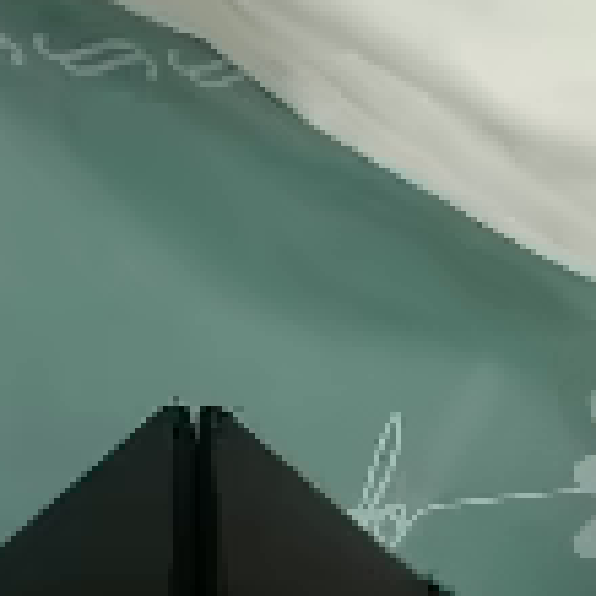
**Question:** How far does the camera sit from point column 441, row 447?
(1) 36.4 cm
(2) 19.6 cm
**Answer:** 1

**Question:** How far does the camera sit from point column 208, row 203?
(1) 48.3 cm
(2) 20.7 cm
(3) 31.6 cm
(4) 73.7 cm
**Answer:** 3

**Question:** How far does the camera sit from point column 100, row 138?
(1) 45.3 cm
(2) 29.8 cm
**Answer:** 2

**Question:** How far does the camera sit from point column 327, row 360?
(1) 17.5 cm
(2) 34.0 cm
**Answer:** 2

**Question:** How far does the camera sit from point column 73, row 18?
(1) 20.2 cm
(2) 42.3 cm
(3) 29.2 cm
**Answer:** 3

